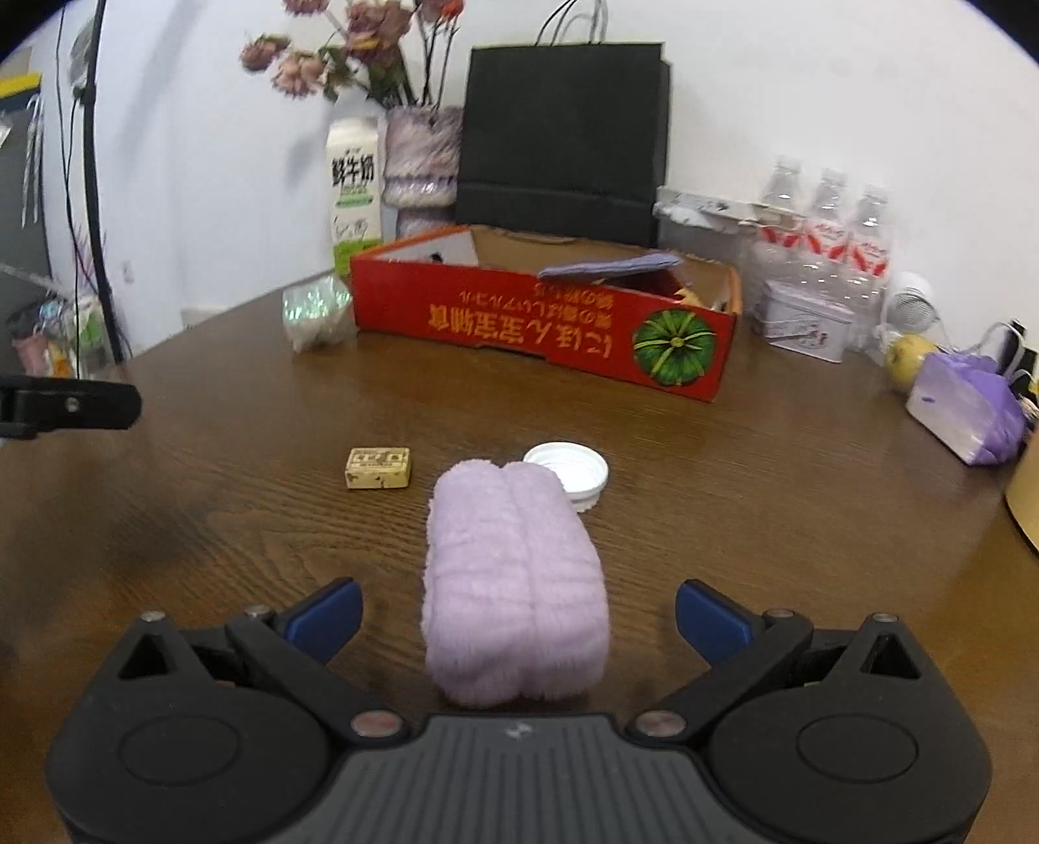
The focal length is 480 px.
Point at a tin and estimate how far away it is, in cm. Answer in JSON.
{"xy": [806, 318], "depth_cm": 43.7}
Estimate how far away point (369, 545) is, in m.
0.204
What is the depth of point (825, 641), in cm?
7.7
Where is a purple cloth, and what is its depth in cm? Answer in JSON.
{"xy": [611, 266], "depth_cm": 30.1}
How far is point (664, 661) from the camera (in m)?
0.163
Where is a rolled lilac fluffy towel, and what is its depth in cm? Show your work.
Pixel: (513, 552)
Endpoints: (423, 589), (602, 570)
Size in pixels = √((602 - 423)² + (589 - 570)²) = 180 px
True size ≈ 5.3 cm
Distance from the camera = focal length × true size / size in pixels = 480 × 5.3 / 180 = 14.1 cm
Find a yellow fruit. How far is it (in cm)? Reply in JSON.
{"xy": [910, 357], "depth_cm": 36.9}
